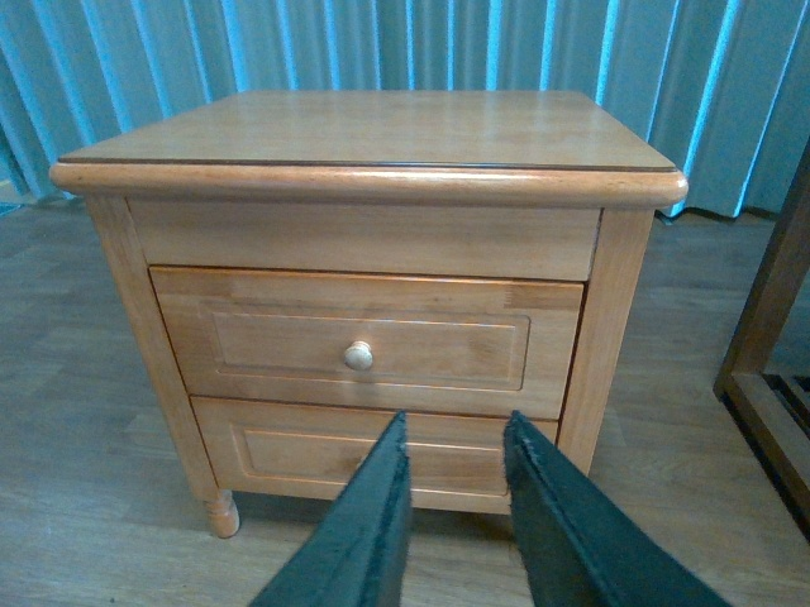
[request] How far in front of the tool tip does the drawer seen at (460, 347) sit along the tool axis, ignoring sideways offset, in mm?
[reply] 288
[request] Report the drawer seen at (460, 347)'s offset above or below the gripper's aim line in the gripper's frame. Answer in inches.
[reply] down 7.0
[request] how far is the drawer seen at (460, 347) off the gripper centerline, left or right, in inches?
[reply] right 1.5
